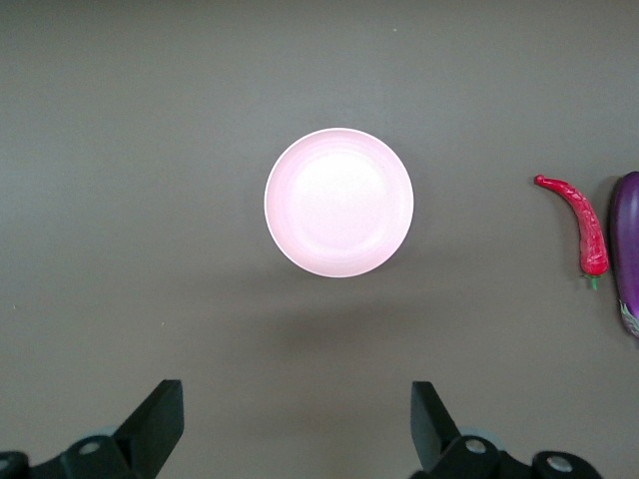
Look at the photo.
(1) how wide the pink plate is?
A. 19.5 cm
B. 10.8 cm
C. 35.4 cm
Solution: A
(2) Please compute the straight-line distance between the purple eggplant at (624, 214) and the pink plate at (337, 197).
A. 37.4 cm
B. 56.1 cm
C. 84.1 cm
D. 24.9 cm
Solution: A
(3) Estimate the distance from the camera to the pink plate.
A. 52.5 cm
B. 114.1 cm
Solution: A
